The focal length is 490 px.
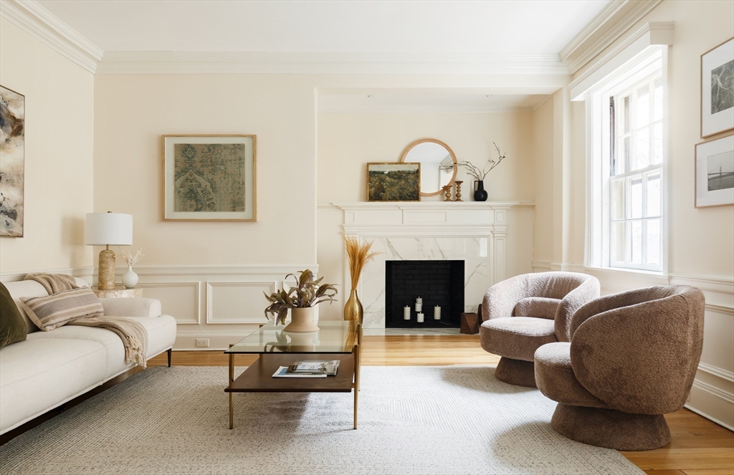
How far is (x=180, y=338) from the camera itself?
4.54m

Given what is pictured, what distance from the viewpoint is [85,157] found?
4.39 m

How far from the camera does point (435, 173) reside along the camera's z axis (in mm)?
5707

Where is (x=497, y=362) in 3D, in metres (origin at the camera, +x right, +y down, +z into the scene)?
(1.09, 1.04, 4.07)

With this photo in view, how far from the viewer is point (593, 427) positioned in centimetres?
232

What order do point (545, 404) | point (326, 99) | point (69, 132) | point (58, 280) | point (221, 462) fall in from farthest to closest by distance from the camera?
point (326, 99) → point (69, 132) → point (58, 280) → point (545, 404) → point (221, 462)

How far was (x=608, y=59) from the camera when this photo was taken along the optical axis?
12.5 ft

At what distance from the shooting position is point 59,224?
13.1 feet

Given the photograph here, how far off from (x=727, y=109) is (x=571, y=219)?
2.07 metres

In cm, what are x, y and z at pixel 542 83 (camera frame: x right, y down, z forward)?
(169, -148, 467)

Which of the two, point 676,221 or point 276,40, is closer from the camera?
point 676,221

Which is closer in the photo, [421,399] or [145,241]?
[421,399]

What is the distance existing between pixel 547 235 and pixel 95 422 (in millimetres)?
4335

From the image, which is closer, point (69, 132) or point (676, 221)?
point (676, 221)

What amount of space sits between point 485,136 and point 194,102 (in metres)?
3.22

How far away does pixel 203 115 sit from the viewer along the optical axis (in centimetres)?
457

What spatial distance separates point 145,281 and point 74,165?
3.86ft

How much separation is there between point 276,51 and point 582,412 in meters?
3.84

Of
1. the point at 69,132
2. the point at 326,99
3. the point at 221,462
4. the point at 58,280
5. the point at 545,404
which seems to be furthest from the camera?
the point at 326,99

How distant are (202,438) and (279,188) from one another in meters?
2.62

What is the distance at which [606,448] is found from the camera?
2.26 m

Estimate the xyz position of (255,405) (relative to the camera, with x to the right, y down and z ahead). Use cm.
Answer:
(-66, 100, 290)

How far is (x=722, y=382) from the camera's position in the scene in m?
2.67
